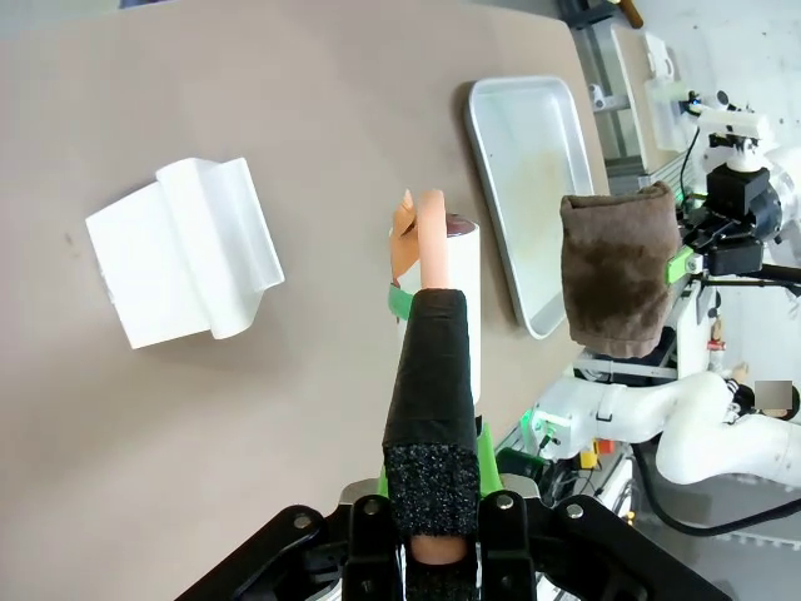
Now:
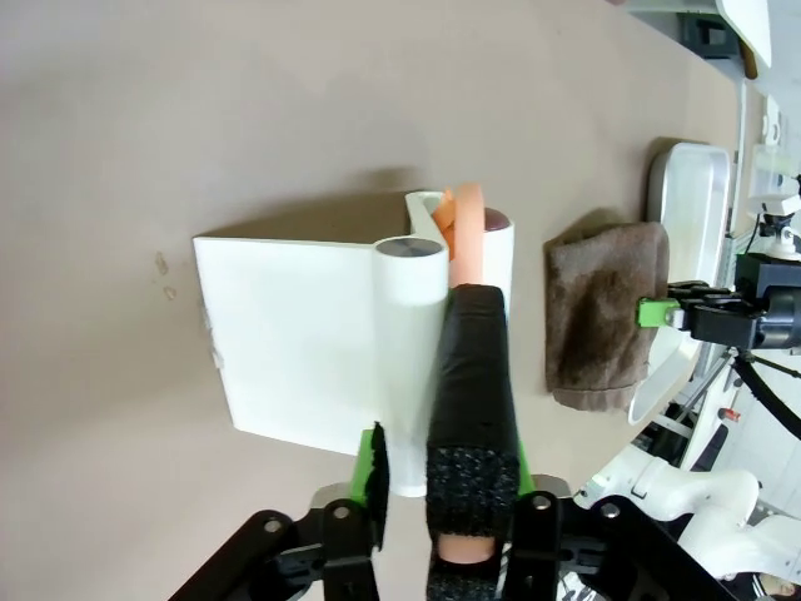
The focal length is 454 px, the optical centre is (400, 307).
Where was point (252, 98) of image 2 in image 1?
[105, 133]
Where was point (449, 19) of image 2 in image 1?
[225, 50]
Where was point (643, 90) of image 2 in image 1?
[433, 50]
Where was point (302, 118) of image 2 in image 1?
[137, 137]
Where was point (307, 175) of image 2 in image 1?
[147, 170]
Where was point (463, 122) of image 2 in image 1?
[253, 112]
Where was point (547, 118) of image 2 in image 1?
[329, 93]
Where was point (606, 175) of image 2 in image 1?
[410, 124]
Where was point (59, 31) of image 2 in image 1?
out of view
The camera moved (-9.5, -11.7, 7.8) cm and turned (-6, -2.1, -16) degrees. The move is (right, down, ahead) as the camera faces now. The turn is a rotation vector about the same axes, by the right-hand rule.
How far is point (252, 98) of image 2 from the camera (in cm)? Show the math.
Same point in image 1: (105, 133)
Lens distortion: too large to triangulate
Estimated depth ≈ 17.9 cm
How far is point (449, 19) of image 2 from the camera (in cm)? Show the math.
Same point in image 1: (225, 50)
Lens distortion: too large to triangulate
Estimated depth ≈ 22.3 cm
